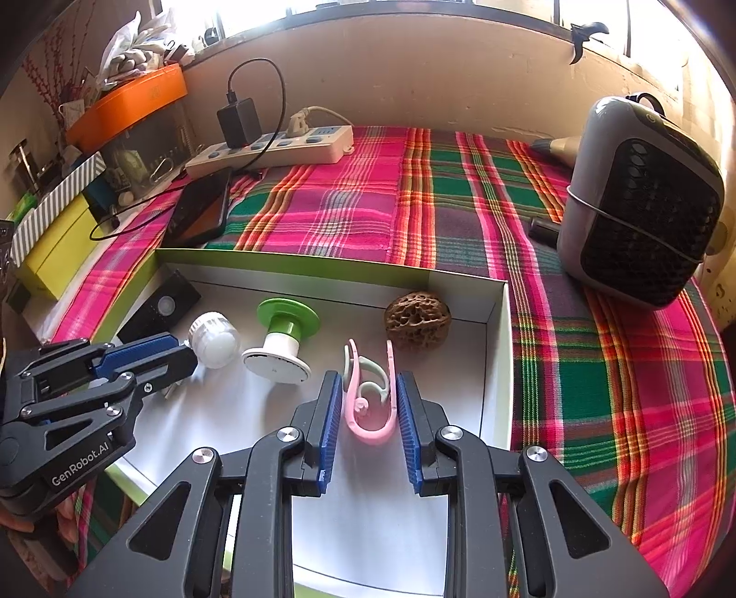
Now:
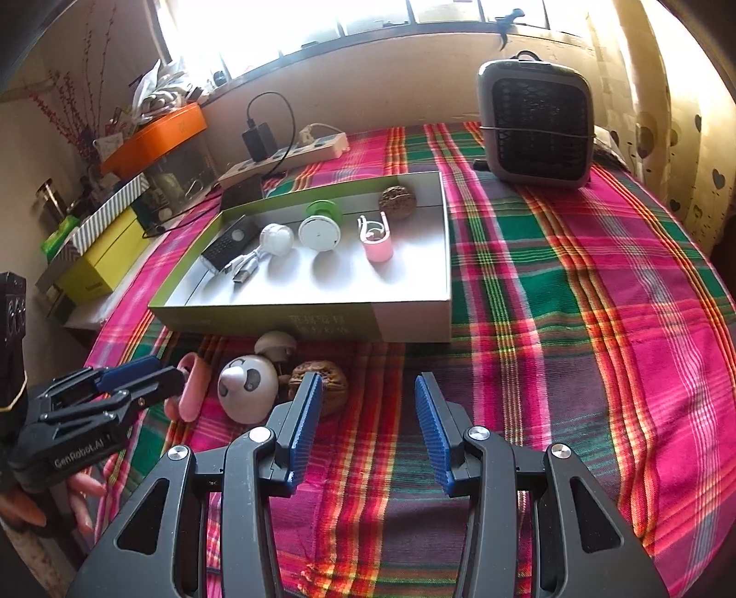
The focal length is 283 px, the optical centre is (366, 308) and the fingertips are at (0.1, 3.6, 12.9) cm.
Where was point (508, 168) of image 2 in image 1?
[589, 270]
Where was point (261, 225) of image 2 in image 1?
[201, 290]
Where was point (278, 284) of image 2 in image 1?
[214, 422]
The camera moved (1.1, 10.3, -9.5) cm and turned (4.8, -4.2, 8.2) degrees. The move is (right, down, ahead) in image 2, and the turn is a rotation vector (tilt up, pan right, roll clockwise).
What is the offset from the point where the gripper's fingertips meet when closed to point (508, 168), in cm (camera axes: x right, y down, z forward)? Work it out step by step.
Same point in image 1: (589, 270)
Lens distortion: too large to triangulate
Depth ≈ 22.8 cm
Right of the camera ≈ 14.0 cm
Down from the camera ≈ -13.8 cm
Offset = (right, down, depth) − fingertips = (14.0, -13.8, 22.8) − (0.1, 3.6, 12.9) = (13.9, -17.4, 9.9) cm
Is that point where the fingertips would close? no
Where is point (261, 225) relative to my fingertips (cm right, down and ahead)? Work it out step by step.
Same point in image 1: (201, 290)
Lens distortion: large, but it mostly cancels out here
With the camera's turn undone = (201, 290) rotated by (-4.8, 4.2, -8.2) degrees = (228, 335)
Disparity in y = 335 − 225 = 110 px
Pixels from centre = 335 − 308 = 27 px
Depth = (focal length × move down − pixels from centre × move ahead) ÷ disparity = (283 × 10.3 − 27 × (-9.5)) ÷ 110 = (2914.9 − (-256.5)) ÷ 110 = 3171.4 ÷ 110 = 28.8 cm
Right of the camera ≈ -11.6 cm
Down from the camera ≈ -9.2 cm
Offset = (right, down, depth) − fingertips = (-11.6, -9.2, 28.8) − (0.1, 3.6, 12.9) = (-11.7, -12.8, 15.9) cm
Is that point where the fingertips would close? no
